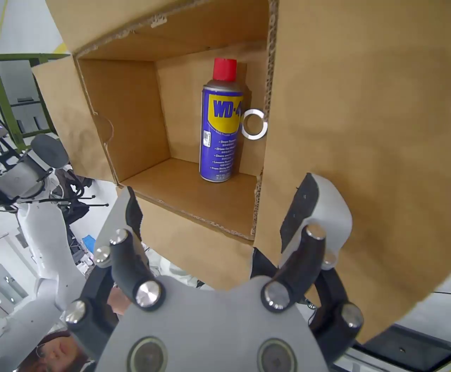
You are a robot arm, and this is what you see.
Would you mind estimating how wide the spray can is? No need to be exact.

6cm.

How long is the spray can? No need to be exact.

19cm.

